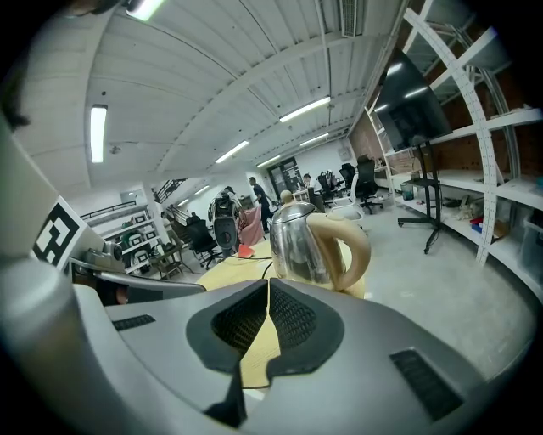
In this picture, how far from the camera is the surface at (187, 133)?
=> About 2.2 m.
The surface at (173, 258) is how far from the camera?
=> About 2.4 m.
At which pixel can you see the kettle, and how far away, in m?
=> (310, 240), 0.2 m
